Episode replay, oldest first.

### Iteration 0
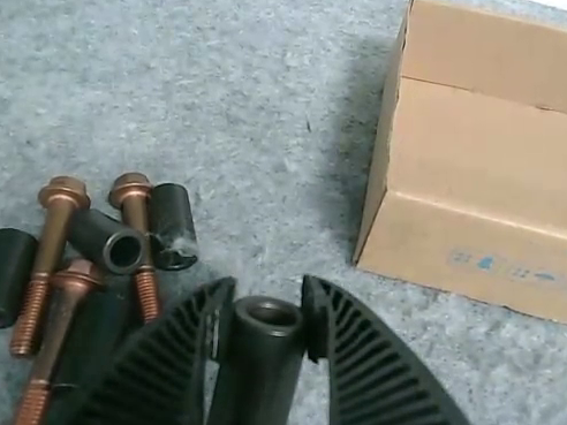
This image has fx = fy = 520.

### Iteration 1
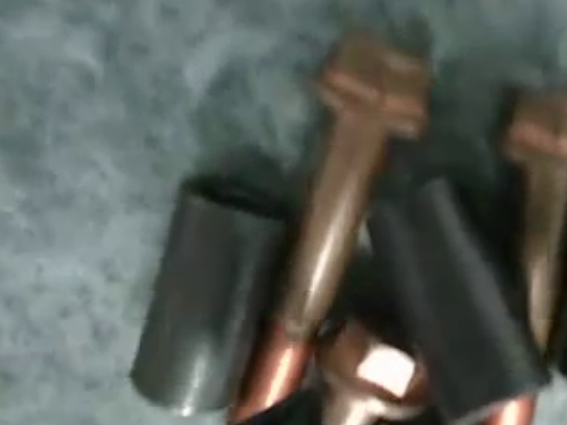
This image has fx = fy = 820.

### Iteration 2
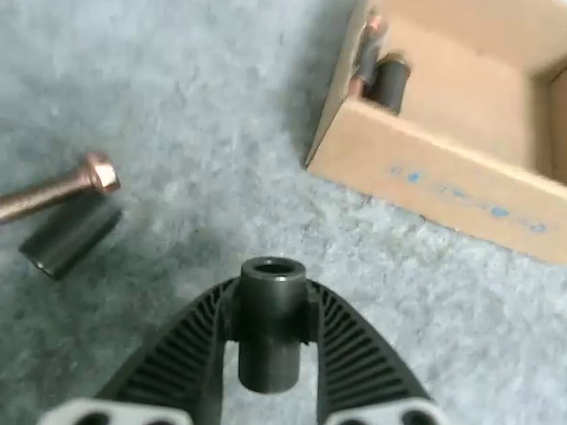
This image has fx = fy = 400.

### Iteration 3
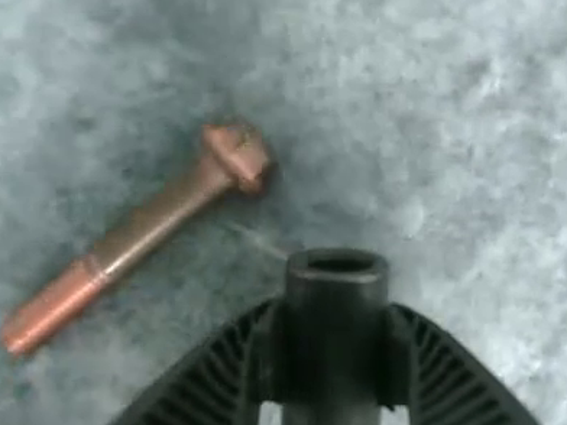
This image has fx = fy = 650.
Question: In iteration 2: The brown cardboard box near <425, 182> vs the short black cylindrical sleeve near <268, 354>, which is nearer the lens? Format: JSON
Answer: {"result": "short black cylindrical sleeve"}

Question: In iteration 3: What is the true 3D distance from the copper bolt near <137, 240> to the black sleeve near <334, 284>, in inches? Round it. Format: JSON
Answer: {"result_in": 2}

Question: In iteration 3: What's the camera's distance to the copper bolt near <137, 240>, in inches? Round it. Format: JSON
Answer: {"result_in": 6}

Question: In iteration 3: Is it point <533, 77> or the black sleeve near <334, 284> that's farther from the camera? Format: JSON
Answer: {"result": "point <533, 77>"}

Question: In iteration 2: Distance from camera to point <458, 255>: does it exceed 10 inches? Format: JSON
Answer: {"result": false}

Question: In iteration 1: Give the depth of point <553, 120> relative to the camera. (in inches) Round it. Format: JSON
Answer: {"result_in": 5}

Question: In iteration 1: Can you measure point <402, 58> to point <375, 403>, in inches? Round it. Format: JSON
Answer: {"result_in": 2}

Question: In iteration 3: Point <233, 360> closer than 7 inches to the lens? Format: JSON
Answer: {"result": true}

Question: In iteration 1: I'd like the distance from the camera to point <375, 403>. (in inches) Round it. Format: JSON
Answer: {"result_in": 5}

